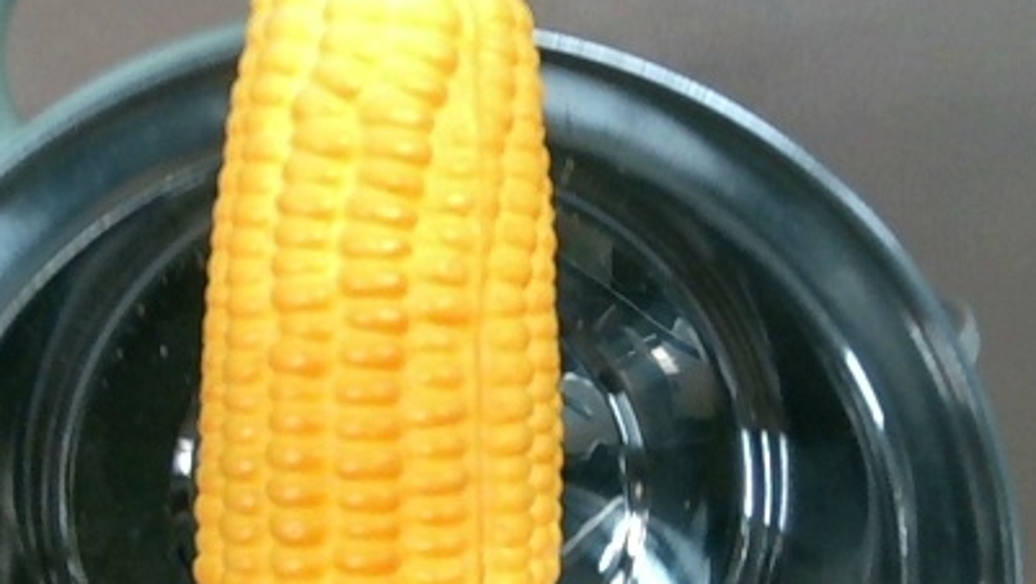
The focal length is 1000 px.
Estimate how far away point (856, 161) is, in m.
0.31
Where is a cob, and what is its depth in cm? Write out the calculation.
Location: (378, 474)
Opposite edges: (205, 315), (554, 315)
Size in pixels = 554 − 205 = 349 px
Real size ≈ 4.3 cm
Distance = focal length × real size ÷ size in pixels = 1000 × 4.3 ÷ 349 = 12.3 cm
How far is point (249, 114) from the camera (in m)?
0.12
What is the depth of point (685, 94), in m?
0.17
